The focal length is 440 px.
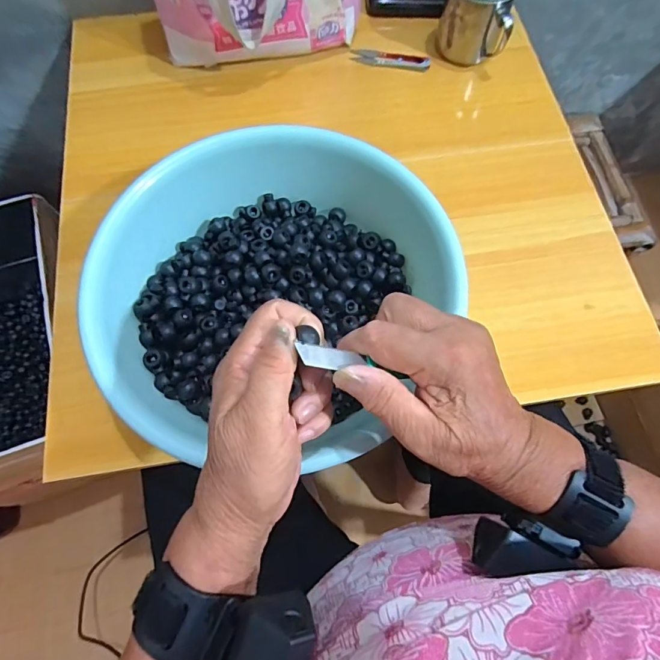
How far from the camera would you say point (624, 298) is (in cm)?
45.0

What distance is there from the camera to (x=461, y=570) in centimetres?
28.0

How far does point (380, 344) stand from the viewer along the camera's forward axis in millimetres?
235

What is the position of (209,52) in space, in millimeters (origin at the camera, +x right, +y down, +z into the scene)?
(-144, -331, 523)

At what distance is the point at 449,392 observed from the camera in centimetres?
22.7

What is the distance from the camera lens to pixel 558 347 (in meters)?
0.44

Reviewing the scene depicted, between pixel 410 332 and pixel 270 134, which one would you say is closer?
pixel 410 332

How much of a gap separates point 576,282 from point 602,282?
26 millimetres

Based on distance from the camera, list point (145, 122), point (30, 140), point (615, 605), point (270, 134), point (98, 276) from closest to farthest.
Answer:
point (615, 605)
point (98, 276)
point (270, 134)
point (145, 122)
point (30, 140)

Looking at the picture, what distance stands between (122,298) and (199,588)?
0.815 ft

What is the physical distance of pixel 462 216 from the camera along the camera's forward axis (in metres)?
0.49

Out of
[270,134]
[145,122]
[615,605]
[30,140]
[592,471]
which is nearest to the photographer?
[615,605]

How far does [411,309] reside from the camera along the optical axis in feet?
0.82

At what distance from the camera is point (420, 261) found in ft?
1.29

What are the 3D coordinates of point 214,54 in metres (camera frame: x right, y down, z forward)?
(-0.139, -0.331, 0.525)

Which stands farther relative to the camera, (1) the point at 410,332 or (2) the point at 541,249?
(2) the point at 541,249

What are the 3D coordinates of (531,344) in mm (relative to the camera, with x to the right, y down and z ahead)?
(201, 15, 437)

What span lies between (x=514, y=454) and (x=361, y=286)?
209 mm

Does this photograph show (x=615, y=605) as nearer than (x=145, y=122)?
Yes

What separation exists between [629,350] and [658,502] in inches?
9.27

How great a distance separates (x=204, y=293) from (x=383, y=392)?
23.8 cm

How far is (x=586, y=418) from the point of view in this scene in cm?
89.1

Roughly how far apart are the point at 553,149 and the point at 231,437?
19.35 inches
